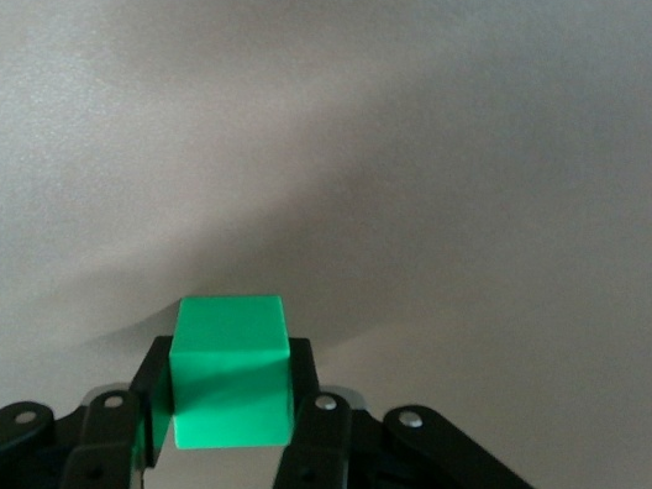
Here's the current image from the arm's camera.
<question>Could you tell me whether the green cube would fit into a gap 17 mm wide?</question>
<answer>no</answer>
